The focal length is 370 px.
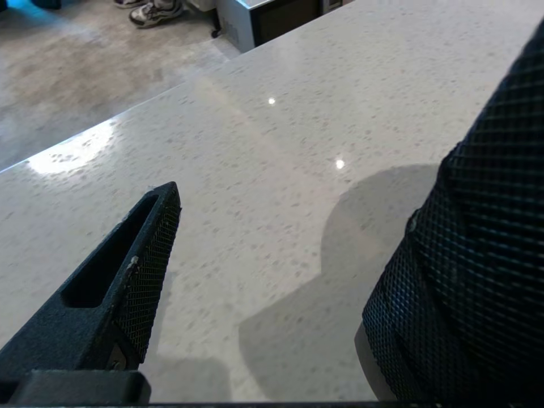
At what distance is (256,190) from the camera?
0.229 m

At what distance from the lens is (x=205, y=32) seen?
72.19 inches

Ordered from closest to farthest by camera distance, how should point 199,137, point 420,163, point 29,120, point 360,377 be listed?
point 360,377
point 420,163
point 199,137
point 29,120

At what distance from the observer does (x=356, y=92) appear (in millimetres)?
267

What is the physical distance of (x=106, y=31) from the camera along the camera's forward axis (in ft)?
6.299

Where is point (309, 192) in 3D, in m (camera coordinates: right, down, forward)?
(0.023, -0.006, 0.223)

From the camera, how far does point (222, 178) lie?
237 mm

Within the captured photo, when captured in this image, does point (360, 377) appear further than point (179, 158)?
No

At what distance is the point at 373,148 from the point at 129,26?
2.065 m

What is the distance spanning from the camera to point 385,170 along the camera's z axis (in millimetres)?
226

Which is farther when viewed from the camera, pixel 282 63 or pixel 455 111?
pixel 282 63

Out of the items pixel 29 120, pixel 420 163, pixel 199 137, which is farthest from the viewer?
pixel 29 120

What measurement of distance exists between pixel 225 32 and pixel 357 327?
1805 mm

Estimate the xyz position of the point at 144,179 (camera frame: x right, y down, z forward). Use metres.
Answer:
(-0.084, -0.016, 0.245)

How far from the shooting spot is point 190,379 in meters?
0.168

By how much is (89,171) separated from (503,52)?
32.3 cm

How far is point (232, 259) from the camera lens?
0.202m

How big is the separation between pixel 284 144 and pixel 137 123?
0.377ft

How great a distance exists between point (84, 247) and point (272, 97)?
16.2 cm

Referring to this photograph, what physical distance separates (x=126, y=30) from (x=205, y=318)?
2.088 metres

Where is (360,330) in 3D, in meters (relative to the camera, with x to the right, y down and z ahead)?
(0.043, 0.061, 0.173)

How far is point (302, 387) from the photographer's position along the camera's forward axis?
0.162m

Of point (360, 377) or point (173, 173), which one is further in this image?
point (173, 173)
